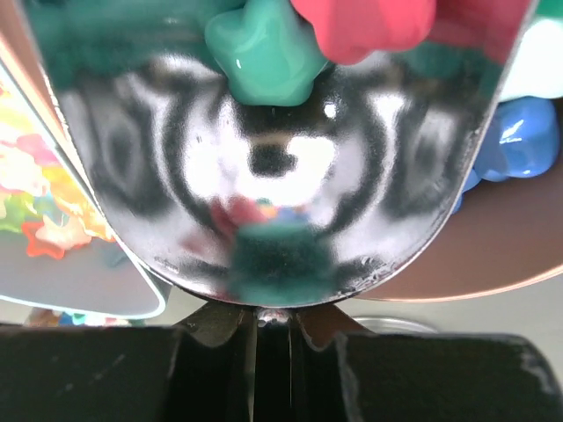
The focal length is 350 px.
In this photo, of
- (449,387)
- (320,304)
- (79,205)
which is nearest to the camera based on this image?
(449,387)

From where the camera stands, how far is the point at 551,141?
10.0 centimetres

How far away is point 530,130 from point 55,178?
6.24 inches

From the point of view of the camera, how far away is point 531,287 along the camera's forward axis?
0.166m

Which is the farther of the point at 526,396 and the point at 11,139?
the point at 11,139

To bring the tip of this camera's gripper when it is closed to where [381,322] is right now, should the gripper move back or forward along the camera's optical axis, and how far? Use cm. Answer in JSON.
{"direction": "forward", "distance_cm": 7.7}

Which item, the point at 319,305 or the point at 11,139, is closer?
the point at 319,305

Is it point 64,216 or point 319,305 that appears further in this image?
point 64,216

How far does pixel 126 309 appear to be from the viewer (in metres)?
0.147

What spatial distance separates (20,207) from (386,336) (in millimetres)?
161

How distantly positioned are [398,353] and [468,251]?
0.352ft

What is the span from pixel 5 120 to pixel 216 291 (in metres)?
0.086

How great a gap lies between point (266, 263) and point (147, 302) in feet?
0.265

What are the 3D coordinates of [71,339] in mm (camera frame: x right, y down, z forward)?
(-20, 12, 33)

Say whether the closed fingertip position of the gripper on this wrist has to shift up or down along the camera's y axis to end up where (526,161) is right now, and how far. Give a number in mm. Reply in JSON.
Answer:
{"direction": "up", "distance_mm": 36}

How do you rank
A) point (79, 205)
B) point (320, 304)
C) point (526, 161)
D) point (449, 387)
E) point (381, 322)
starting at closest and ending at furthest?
point (449, 387) < point (320, 304) < point (526, 161) < point (79, 205) < point (381, 322)

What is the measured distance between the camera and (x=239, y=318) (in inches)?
3.10

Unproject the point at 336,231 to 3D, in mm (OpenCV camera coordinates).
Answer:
(14, 4, 85)

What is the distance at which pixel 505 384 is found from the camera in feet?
0.101

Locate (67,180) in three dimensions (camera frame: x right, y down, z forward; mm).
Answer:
(-78, -12, 125)

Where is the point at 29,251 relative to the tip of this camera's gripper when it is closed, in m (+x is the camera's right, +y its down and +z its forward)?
(-0.111, -0.003, 0.006)

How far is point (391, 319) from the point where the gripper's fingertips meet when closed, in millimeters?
117

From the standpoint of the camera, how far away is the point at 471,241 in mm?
124

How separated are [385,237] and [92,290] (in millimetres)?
134

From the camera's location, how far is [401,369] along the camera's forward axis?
0.103ft

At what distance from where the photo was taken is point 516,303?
0.182m

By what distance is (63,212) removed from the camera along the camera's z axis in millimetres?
143
